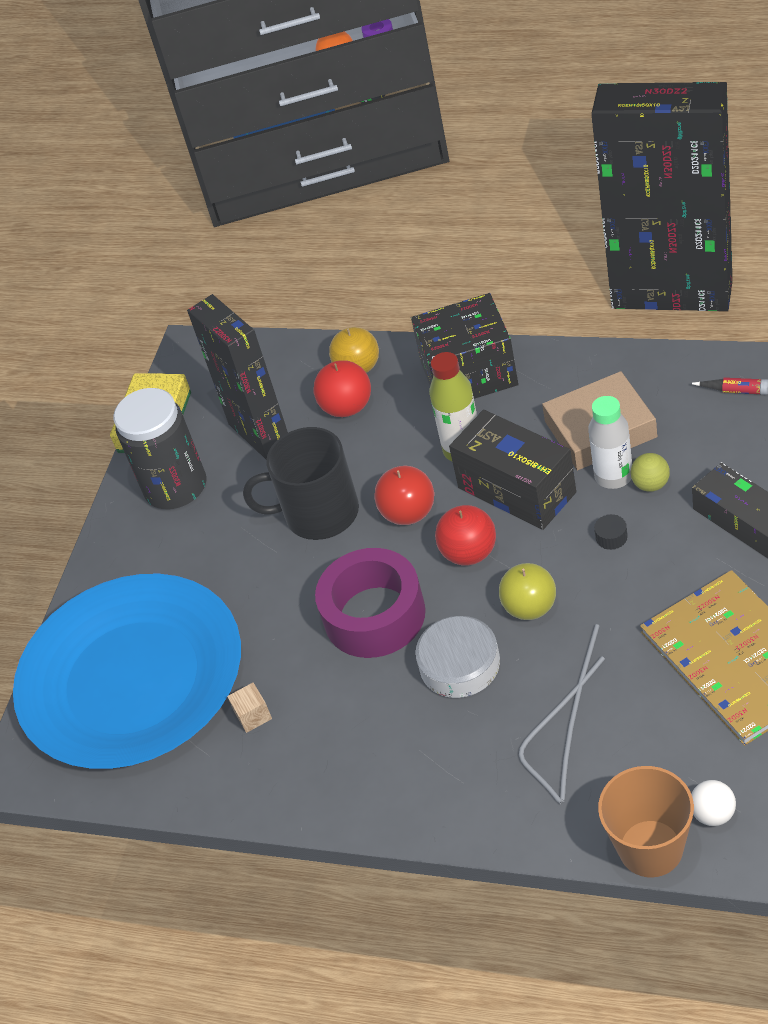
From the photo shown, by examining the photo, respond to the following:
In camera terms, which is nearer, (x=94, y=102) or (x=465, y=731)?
(x=465, y=731)

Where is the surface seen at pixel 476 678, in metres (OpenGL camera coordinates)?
(0.094, -0.170, -1.704)

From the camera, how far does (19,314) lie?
3.68 meters

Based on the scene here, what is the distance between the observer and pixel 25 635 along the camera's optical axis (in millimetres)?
3082

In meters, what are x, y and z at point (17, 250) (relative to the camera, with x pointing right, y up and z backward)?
(-0.838, 0.598, -3.827)

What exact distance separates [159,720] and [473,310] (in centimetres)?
61.1

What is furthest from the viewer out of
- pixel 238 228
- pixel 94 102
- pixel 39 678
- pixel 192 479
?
pixel 94 102

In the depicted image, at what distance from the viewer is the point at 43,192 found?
12.965 ft

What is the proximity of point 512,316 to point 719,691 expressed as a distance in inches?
71.92

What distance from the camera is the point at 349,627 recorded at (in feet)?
5.74

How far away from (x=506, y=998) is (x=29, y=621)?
117.1 cm

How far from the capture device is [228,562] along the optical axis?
1.90 meters

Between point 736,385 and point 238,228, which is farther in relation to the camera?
point 238,228

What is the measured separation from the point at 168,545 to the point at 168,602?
0.10m

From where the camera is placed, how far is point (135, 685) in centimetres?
180.8

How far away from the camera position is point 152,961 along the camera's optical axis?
8.558ft

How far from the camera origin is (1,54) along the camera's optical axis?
172.19 inches
